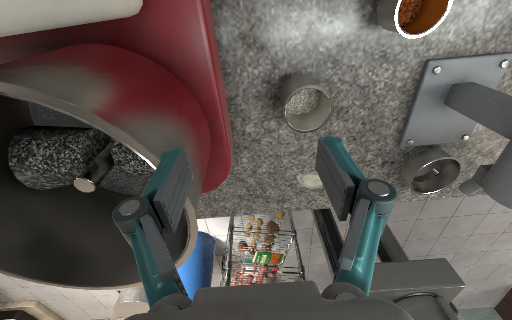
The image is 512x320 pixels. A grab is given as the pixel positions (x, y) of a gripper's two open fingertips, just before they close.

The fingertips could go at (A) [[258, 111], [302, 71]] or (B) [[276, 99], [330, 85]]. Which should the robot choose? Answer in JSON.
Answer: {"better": "B", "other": "slips"}

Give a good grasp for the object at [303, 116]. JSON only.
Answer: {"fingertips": [[277, 108], [322, 80]]}

